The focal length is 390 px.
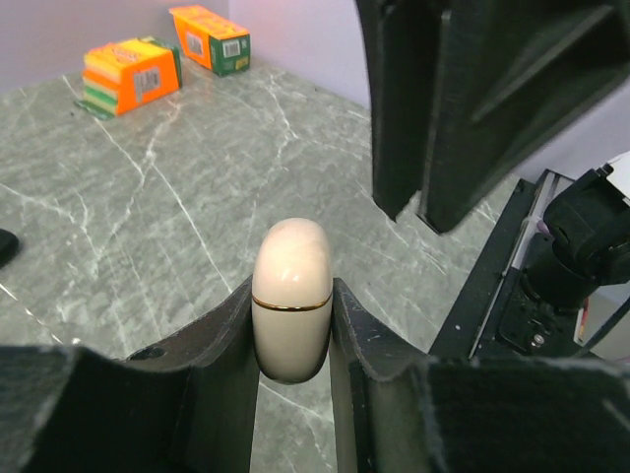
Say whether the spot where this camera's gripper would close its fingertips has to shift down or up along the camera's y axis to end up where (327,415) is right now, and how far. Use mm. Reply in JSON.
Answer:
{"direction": "down", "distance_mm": 128}

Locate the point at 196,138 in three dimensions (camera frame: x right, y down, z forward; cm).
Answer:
(-17.3, -14.8, 56.6)

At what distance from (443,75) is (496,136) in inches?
1.06

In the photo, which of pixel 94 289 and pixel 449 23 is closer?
pixel 449 23

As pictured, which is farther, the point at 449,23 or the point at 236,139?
the point at 236,139

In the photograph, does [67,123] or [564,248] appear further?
[67,123]

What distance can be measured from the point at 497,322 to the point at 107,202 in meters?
0.459

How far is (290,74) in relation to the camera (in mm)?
764

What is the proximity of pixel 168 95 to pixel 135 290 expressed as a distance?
400mm

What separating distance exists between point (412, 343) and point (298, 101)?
48.5 centimetres

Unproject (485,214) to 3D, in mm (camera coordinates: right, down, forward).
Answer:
(241, -34, 538)

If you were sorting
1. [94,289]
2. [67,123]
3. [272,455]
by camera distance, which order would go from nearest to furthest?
1. [272,455]
2. [94,289]
3. [67,123]

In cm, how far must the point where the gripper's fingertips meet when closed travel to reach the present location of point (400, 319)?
27.0

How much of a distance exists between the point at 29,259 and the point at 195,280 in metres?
0.165

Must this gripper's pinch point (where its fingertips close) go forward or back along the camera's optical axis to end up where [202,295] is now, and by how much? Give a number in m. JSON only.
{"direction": "forward", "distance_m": 0.231}

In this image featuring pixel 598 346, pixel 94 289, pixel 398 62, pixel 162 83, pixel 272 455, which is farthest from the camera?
pixel 162 83

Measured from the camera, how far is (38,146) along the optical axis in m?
0.502

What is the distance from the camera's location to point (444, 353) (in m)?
0.380

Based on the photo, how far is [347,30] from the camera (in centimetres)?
69.5

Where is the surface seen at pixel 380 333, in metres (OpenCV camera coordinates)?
(0.016, 0.022, 0.090)

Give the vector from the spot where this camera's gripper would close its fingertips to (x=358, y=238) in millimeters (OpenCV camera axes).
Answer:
(60, -18, 318)

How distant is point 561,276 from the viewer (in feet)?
1.289

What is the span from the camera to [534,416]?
1.21 inches

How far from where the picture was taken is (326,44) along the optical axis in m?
0.736

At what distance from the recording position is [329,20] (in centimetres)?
70.7

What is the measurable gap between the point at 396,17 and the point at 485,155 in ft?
0.187

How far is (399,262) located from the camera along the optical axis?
449 mm
